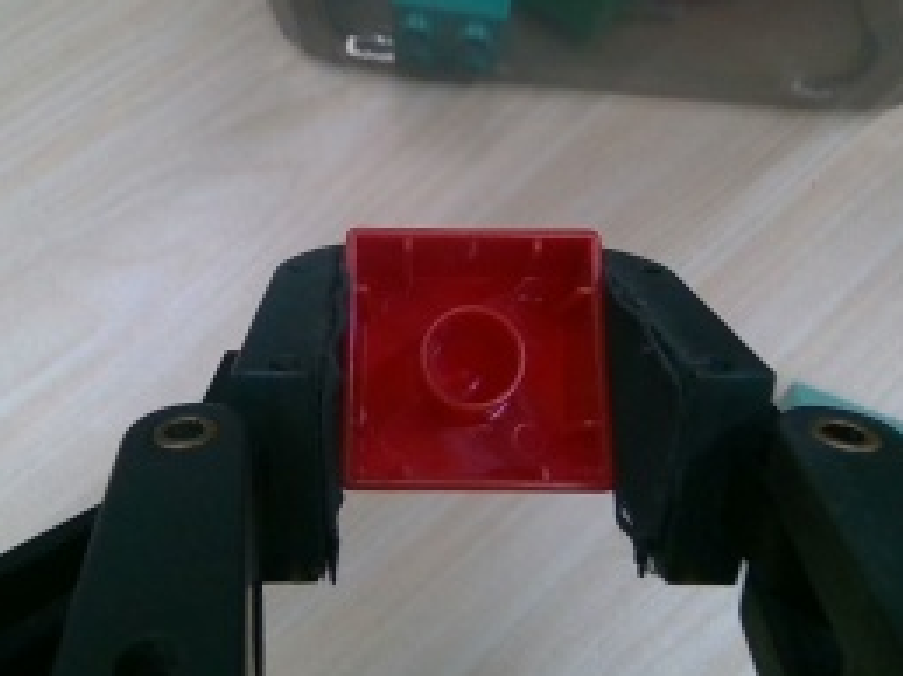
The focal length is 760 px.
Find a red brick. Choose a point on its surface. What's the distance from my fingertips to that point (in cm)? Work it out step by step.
Where the fingertips would meet: pixel (471, 316), depth ≈ 11.2 cm
Red brick: pixel (474, 362), depth ≈ 10.4 cm
Ahead = object depth - fingertip depth = 10.4 - 11.2 = -0.8 cm
Right of the fingertips ≈ 0.0 cm
Down from the fingertips ≈ 0.6 cm
Straight-line distance = √(ahead² + right² + down²) = √((-0.8)² + 0.0² + 0.6²) = 1.0 cm
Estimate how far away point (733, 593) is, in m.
0.172
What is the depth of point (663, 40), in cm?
20.5
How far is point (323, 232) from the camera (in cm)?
21.0
